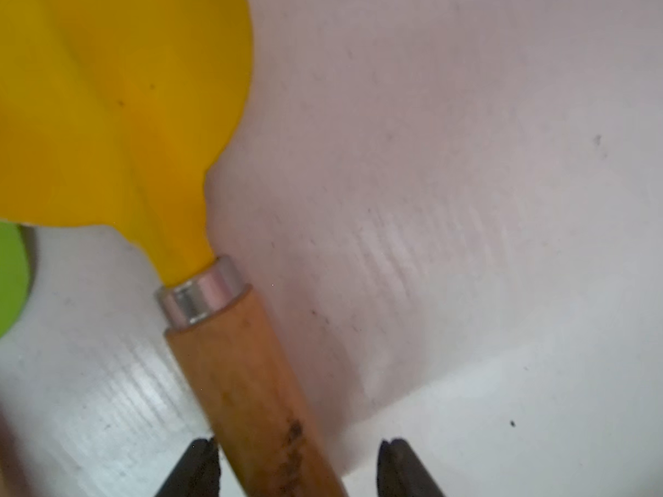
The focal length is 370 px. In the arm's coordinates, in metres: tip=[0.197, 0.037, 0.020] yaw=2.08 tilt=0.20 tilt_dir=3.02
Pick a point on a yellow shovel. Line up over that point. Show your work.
Yellow shovel: pixel (33, 58)
Spot straight below the gripper: (309, 462)
Offset right in the picture ≈ -0.052 m
Offset up in the picture ≈ 0.087 m
Picture right, in the arm's axes = (cos(yaw), sin(yaw)) = (cos(2.08), sin(2.08)) = (-0.487, 0.873)
Picture up, in the arm's axes = (-sin(yaw), cos(yaw)) = (-0.873, -0.487)
Move = offset right × picture right + offset up × picture up = -0.052 × (-0.487, 0.873) + 0.087 × (-0.873, -0.487) = (-0.051, -0.088) m
Target = tip + move = (0.197, 0.037) + (-0.051, -0.088) = (0.146, -0.051) m
Length of the move = √((-0.051)² + (-0.088)²) = 0.102 m
Lined up already (within 0.02 m)? 0.102 ≥ 0.02, so no
